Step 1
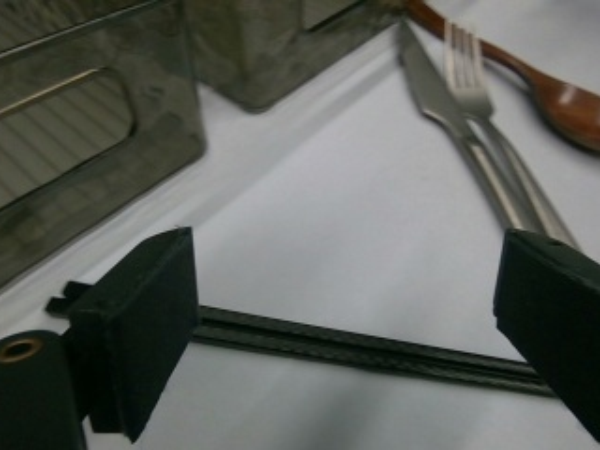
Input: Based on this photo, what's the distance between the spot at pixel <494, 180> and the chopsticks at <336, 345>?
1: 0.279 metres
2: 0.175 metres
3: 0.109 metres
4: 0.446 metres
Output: 3
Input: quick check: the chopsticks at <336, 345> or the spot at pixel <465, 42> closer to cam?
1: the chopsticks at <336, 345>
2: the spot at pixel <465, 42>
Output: 1
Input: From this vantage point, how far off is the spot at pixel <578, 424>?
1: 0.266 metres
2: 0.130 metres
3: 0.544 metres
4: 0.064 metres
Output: 2
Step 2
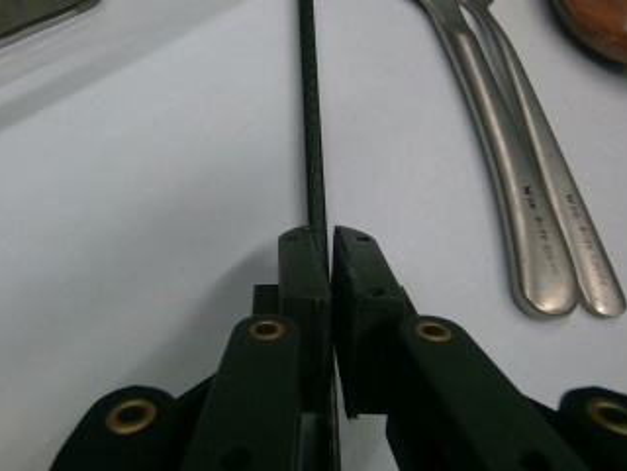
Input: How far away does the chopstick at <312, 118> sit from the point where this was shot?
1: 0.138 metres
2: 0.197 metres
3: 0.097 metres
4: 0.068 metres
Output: 1
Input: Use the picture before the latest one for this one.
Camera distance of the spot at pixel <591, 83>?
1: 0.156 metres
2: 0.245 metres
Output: 2
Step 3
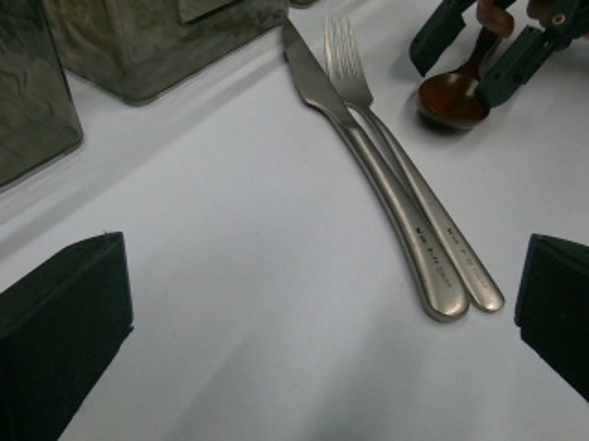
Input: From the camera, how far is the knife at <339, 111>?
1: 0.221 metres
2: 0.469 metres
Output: 1
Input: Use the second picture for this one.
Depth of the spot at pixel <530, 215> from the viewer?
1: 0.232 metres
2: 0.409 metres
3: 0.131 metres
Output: 3
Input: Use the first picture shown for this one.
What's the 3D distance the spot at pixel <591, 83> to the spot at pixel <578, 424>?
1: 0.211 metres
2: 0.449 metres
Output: 1
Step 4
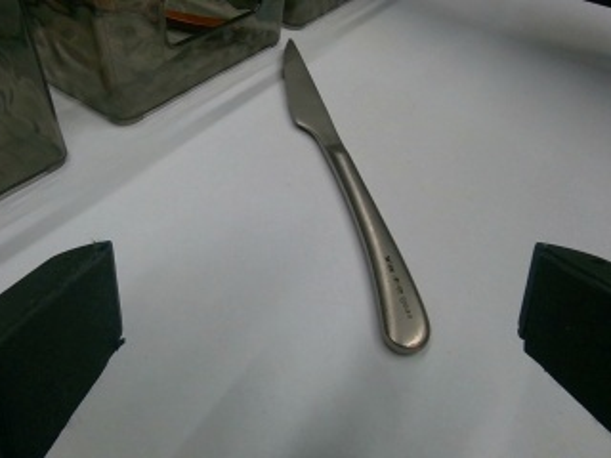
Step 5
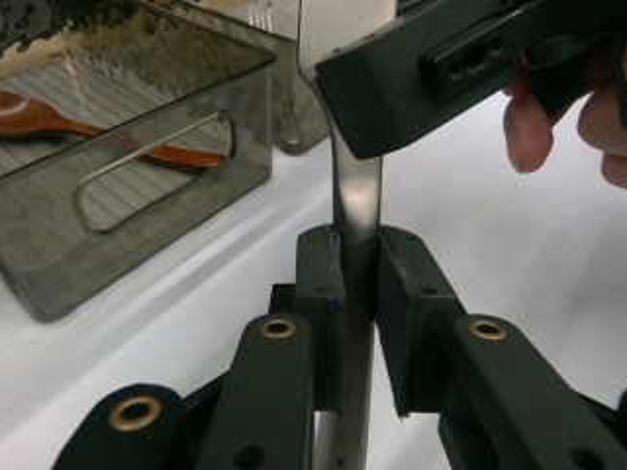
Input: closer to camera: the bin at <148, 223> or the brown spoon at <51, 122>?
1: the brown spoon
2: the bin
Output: 2
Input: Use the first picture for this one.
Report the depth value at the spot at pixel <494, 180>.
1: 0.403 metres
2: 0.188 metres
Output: 2
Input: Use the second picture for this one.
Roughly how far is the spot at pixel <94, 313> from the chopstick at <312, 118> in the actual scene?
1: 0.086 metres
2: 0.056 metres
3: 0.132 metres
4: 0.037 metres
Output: 1
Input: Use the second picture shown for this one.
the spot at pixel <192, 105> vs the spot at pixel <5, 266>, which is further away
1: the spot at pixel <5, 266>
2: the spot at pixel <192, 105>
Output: 2
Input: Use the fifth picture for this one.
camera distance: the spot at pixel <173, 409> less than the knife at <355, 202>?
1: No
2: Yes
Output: 2
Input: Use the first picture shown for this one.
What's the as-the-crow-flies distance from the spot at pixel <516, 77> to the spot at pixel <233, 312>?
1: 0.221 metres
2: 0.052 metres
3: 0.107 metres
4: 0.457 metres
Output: 1
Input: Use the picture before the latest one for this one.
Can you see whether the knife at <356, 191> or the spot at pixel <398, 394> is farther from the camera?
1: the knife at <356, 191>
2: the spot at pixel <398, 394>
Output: 1
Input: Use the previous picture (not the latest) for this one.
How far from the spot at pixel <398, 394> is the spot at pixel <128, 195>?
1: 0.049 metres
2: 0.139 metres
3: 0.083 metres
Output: 2
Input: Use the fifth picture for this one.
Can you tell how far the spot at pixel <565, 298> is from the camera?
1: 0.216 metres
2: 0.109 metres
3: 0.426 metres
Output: 1
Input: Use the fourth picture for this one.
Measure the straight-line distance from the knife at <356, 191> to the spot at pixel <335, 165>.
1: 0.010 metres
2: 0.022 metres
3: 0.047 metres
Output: 2
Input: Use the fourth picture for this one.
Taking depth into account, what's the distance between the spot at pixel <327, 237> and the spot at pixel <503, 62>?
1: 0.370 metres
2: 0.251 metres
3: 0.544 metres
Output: 2
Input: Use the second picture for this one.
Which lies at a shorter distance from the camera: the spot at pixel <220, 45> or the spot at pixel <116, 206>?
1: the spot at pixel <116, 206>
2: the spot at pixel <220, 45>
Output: 1
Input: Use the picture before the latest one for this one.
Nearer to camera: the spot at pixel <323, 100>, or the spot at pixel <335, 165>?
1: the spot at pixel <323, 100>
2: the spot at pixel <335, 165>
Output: 2
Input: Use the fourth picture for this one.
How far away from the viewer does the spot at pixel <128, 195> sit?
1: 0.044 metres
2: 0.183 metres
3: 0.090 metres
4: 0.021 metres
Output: 2
